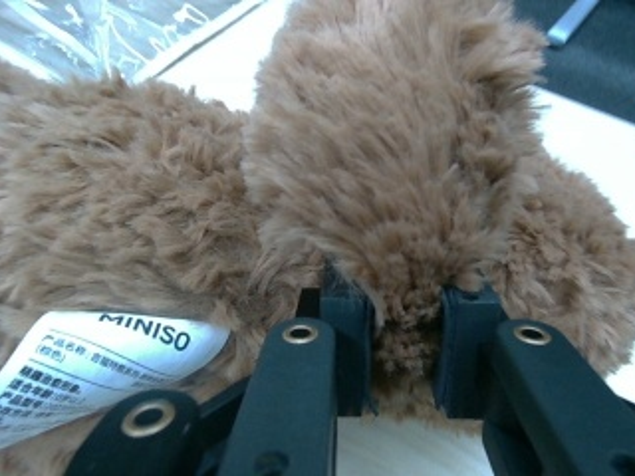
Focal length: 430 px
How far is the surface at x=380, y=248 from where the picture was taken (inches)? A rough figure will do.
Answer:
3
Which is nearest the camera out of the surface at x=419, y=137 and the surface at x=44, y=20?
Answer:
surface at x=419, y=137
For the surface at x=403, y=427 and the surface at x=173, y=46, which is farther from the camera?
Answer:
surface at x=173, y=46
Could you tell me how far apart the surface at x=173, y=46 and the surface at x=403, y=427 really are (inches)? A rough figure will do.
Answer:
14
